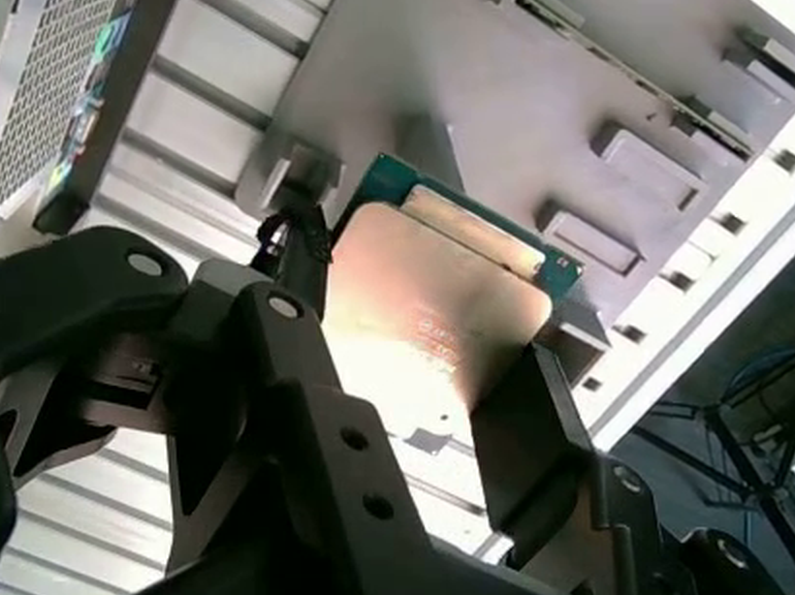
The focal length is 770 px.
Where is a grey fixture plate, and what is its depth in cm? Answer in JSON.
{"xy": [415, 41], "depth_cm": 35.4}
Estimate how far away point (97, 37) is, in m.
0.300
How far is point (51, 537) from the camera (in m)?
0.536
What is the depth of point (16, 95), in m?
0.236
